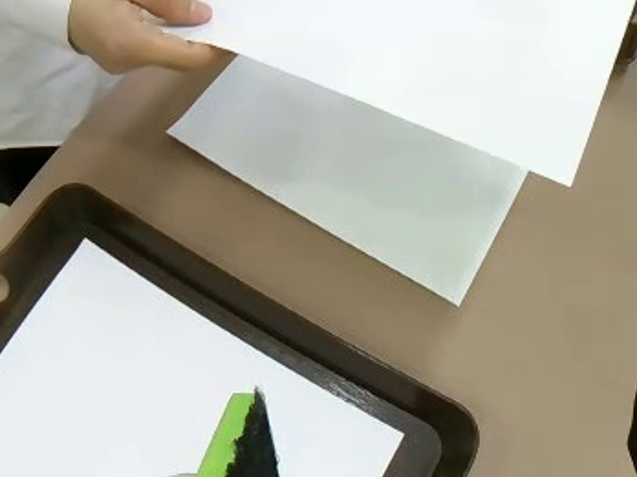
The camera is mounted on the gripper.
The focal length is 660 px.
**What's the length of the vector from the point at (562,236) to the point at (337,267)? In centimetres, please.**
21.3 cm

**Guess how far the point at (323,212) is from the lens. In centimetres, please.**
56.5 cm

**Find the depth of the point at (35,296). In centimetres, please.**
50.3 cm

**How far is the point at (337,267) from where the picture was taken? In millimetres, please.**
546 mm

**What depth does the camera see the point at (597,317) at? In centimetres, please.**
55.1 cm

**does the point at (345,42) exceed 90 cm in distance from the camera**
no

